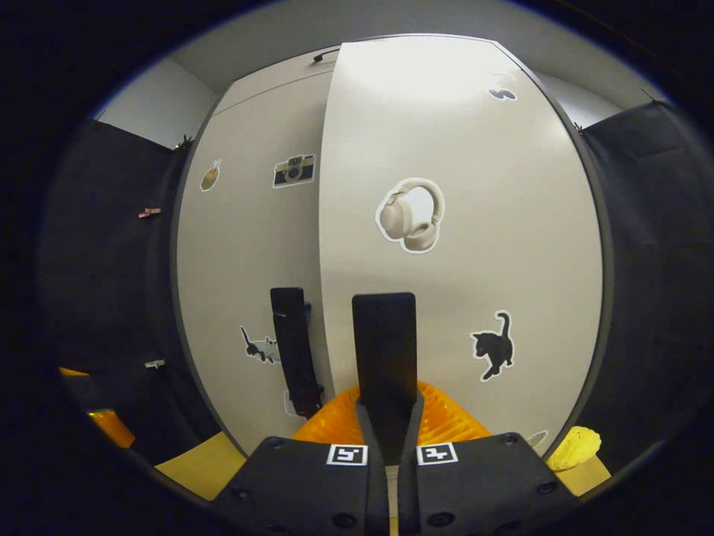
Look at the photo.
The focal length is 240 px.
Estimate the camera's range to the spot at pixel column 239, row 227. 237 mm
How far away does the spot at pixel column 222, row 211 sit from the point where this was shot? 245 mm
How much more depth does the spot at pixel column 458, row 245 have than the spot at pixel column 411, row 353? 28 mm
